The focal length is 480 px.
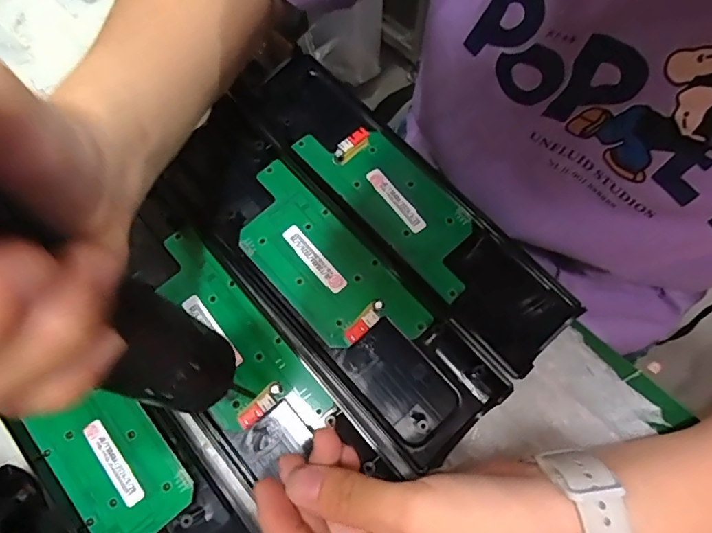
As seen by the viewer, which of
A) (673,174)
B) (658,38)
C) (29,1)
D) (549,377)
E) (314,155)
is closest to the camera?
(658,38)

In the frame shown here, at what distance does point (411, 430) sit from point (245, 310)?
11.5 cm

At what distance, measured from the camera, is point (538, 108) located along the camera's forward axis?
0.25 m

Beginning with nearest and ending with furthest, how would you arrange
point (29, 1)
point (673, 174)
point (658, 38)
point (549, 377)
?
point (658, 38), point (673, 174), point (549, 377), point (29, 1)

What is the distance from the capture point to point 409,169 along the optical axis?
30.6 cm

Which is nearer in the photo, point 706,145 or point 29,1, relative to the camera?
point 706,145

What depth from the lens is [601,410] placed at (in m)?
0.27

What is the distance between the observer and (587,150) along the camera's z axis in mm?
254

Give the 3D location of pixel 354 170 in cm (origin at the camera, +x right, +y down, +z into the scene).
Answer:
(-0.1, -6.0, 30.4)

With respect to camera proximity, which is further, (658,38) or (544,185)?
(544,185)

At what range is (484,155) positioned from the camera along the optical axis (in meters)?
0.30

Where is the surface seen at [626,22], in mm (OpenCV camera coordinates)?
(112, -101, 200)

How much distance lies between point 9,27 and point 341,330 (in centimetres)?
32.4

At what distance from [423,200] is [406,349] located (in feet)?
0.30

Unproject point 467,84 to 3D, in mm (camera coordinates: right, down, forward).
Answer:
(64, -104, 275)

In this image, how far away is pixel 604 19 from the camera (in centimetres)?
20.3

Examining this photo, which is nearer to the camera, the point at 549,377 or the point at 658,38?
the point at 658,38

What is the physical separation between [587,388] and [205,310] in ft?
0.74

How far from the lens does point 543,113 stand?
25.2 centimetres

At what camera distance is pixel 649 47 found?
0.20 m

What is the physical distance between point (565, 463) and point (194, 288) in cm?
21.1

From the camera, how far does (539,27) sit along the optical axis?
0.22m

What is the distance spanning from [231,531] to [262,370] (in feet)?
0.28
